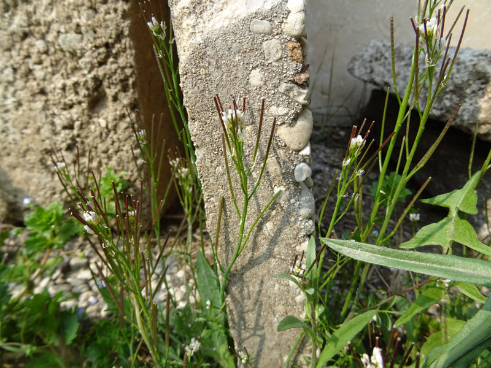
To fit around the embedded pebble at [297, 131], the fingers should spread 1.6 cm.
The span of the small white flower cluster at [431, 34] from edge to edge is 1.2 cm.
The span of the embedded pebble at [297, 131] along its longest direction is 2.3 cm.
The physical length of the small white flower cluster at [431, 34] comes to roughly 1.8 cm.
